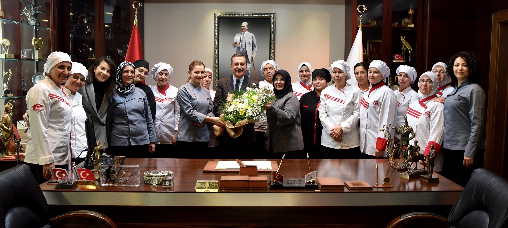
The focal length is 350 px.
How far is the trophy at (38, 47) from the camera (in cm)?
489.1
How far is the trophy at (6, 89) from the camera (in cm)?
431.6
